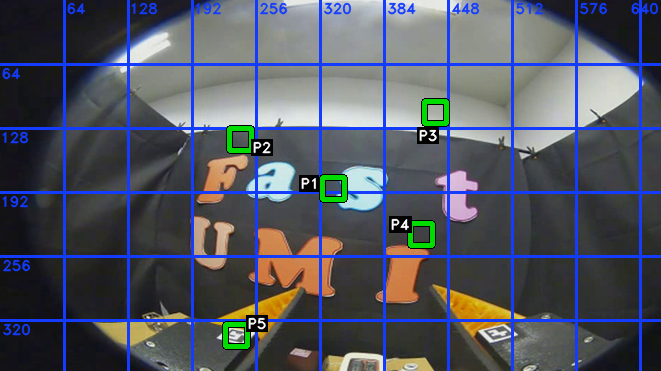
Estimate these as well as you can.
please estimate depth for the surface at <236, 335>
3 in
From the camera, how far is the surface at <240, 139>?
47 in
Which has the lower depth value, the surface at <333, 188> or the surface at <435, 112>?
The surface at <333, 188>
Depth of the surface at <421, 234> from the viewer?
32 in
